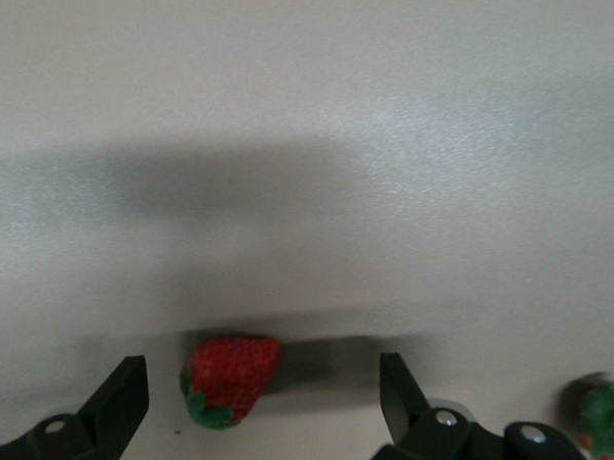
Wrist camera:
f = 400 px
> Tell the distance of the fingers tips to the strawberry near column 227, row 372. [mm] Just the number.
26
